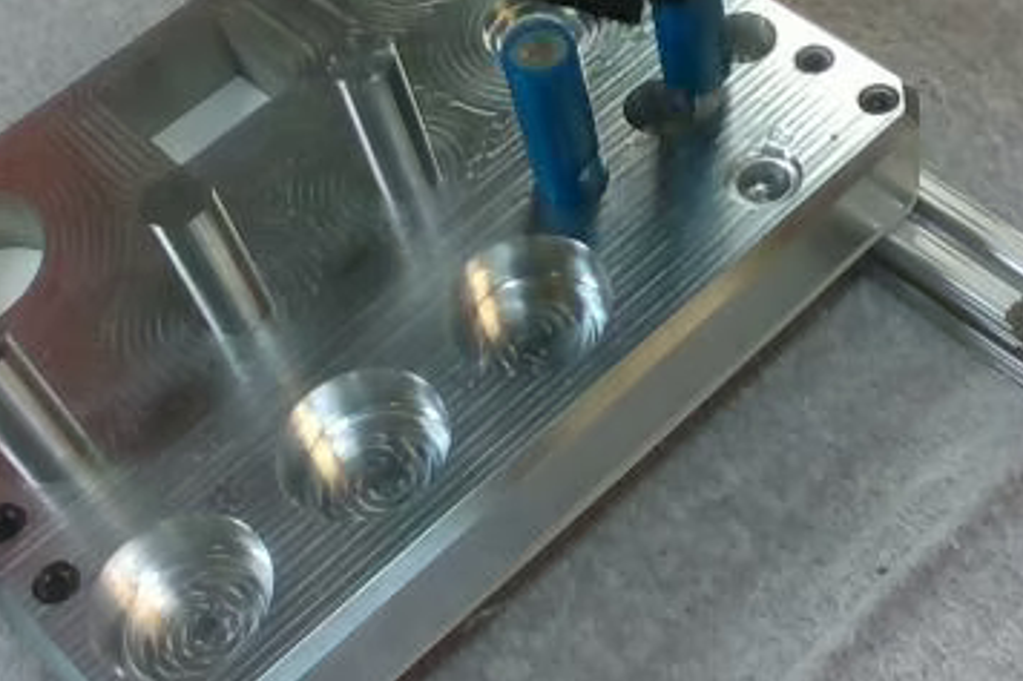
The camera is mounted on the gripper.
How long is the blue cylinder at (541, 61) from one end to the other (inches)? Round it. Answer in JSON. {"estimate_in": 2}
